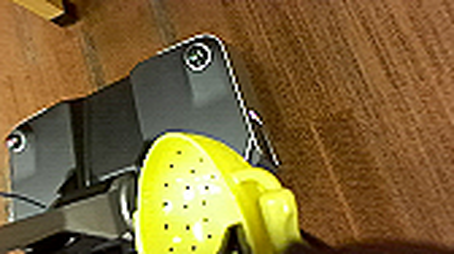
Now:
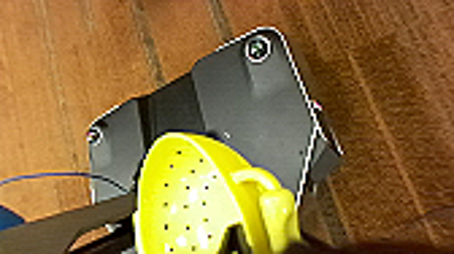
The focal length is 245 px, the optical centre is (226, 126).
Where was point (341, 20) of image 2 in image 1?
[304, 88]
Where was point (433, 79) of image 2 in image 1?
[386, 155]
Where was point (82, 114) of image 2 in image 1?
hidden
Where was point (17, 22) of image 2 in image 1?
out of view
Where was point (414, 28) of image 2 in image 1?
[369, 105]
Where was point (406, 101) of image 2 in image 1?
[363, 174]
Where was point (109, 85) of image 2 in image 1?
hidden
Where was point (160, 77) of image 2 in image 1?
hidden
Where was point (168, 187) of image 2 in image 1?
moved
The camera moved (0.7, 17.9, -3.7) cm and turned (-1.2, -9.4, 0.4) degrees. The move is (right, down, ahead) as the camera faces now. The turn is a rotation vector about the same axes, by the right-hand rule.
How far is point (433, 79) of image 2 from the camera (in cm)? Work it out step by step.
Match in image 1: (386, 155)
Lens distortion: small
Without the rotation = (386, 155) rotated by (1.2, 9.4, -0.4) degrees = (451, 152)
Disparity in y = 152 - 79 = 73 px
Pixels from centre = 152 - 126 = 26 px
Depth = (focal length * move down - pixels from centre * move ahead) / disparity = (245 * 17.9 - 26 * (-3.7)) / 73 = (4385.5 - (-96.2)) / 73 = 4481.7 / 73 = 61.4 cm
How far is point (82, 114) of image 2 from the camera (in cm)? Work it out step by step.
Match in image 1: hidden, so can't triangulate
Estimated depth ≈ 116.8 cm
